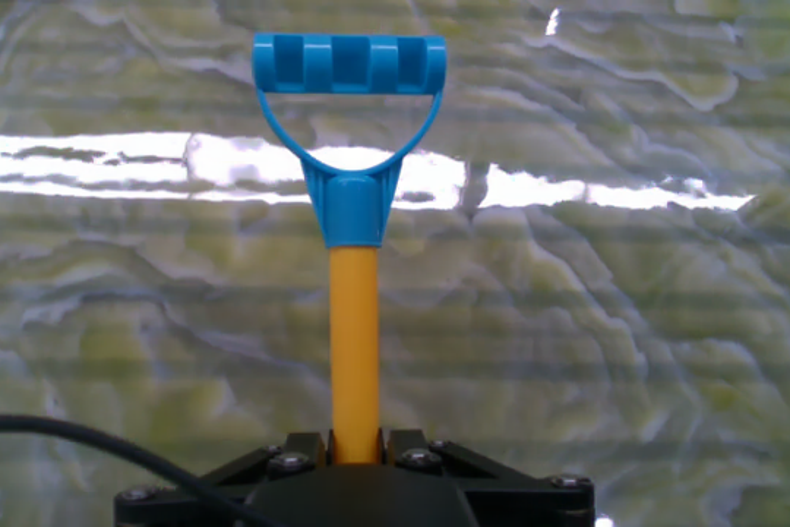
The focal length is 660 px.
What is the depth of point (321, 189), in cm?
16.6
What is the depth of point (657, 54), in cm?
43.1
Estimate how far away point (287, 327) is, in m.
0.344
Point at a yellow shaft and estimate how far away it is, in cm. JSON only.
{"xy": [354, 265], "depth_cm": 15.9}
